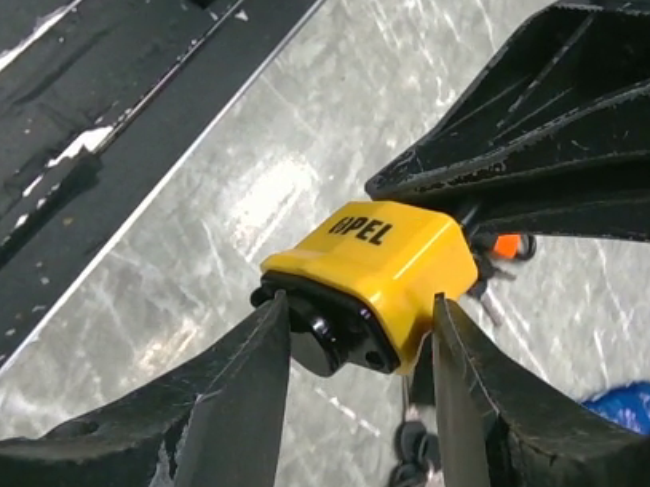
1. How far away does the surface at (310, 468) sit from the point where this was shot? (in mm) Leave out the unit.
401
2. How far apart are the surface at (465, 439) and the surface at (42, 305) in real space, point to point? (in mm) Leave out the unit.
310
3. Say the depth of the surface at (356, 114). (in mm) Leave out the unit.
461
4. The surface at (42, 305) and the surface at (344, 77): which is further from the camera?
surface at (344, 77)
5. what depth is the surface at (439, 138) at
(in mm) Leave out the unit.
186
6. How far is the surface at (465, 439) from me, looking through this camera? (in mm) Leave out the unit.
88
